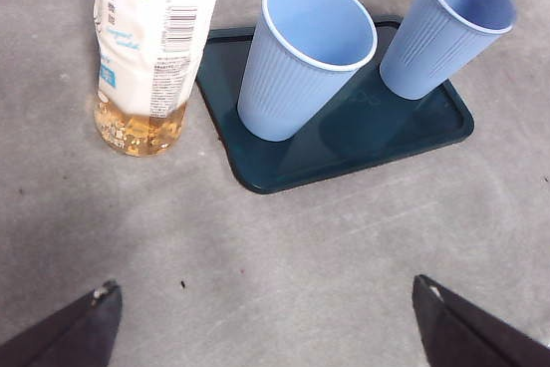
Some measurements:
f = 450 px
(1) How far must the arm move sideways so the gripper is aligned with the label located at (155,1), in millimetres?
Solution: Roughly 56 mm to the left for the label located at (155,1).
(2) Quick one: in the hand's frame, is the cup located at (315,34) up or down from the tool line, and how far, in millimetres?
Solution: The up/down move of the end effector in its own frame that lines it up with the cup located at (315,34) is 55 mm up.
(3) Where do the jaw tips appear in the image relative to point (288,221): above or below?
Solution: In the image, the jaw tips are below point (288,221).
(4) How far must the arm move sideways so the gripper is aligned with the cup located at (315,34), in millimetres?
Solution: Roughly 35 mm to the right for the cup located at (315,34).
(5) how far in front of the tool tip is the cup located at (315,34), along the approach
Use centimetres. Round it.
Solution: 27 cm in the pointing direction.
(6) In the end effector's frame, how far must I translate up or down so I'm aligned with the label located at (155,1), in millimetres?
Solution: The up/down move of the end effector in its own frame that lines it up with the label located at (155,1) is 76 mm up.
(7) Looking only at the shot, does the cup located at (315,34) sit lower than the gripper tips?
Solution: No.
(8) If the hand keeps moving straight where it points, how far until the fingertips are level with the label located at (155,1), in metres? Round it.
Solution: Around 0.13 m to go.
